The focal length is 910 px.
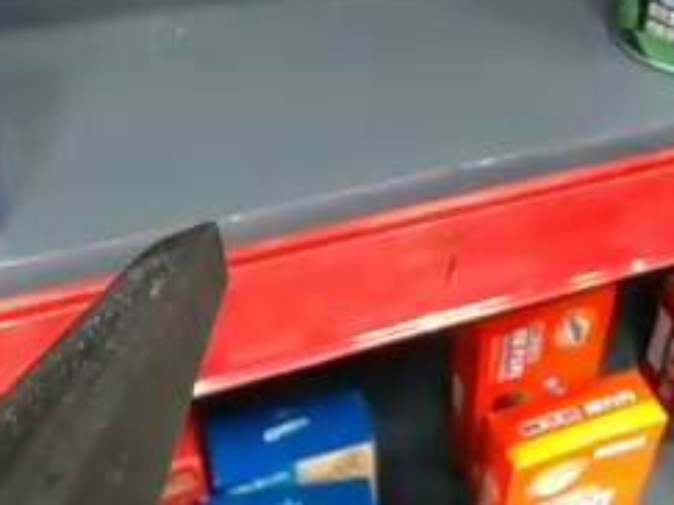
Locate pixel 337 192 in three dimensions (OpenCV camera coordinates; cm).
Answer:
(0.1, -1.8, 28.6)

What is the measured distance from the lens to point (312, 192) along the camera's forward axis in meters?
0.286

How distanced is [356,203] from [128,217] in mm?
66

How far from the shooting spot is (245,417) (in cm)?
55.8

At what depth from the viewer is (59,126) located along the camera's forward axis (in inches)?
12.27

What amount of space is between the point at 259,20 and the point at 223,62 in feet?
0.099

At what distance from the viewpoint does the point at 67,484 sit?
0.090 meters

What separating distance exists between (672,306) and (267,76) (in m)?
0.430

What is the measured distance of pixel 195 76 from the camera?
0.330 m

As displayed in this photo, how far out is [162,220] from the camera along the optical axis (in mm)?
278

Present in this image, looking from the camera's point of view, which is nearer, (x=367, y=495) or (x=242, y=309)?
(x=242, y=309)

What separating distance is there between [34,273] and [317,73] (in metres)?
0.121

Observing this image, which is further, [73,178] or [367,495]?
[367,495]

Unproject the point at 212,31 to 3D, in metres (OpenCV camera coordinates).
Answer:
(-0.043, -0.080, 0.351)

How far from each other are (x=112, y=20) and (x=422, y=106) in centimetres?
12.1

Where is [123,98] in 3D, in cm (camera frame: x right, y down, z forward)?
(-6.8, -5.0, 32.1)

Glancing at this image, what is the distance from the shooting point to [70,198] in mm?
286

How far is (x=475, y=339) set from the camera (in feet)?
1.865

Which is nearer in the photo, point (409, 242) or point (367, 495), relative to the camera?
point (409, 242)

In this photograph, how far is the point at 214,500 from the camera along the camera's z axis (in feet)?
1.719

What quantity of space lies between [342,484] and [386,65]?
28.0cm
